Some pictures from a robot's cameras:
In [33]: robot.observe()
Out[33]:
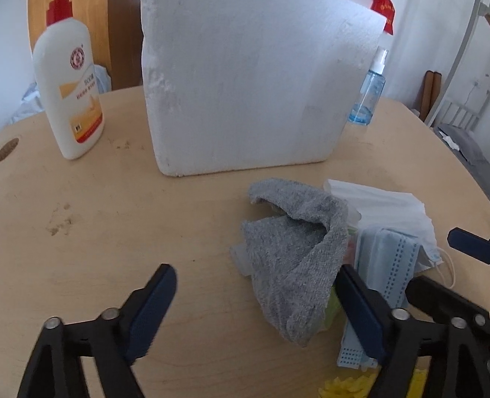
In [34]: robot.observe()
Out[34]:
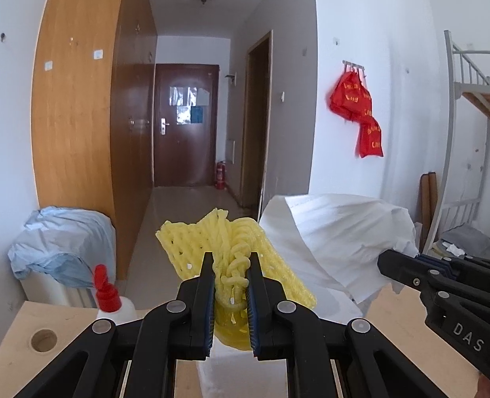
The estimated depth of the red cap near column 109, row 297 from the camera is 21.4 cm.
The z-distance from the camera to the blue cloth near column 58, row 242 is 95.6 cm.
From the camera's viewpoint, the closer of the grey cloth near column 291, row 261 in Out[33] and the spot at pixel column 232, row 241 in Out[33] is the grey cloth near column 291, row 261 in Out[33].
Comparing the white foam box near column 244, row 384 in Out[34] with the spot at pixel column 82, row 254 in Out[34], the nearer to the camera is the white foam box near column 244, row 384 in Out[34].
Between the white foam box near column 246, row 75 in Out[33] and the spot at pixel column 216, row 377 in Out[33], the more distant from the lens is the white foam box near column 246, row 75 in Out[33].
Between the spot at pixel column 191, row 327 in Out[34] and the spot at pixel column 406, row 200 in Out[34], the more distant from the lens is the spot at pixel column 406, row 200 in Out[34].
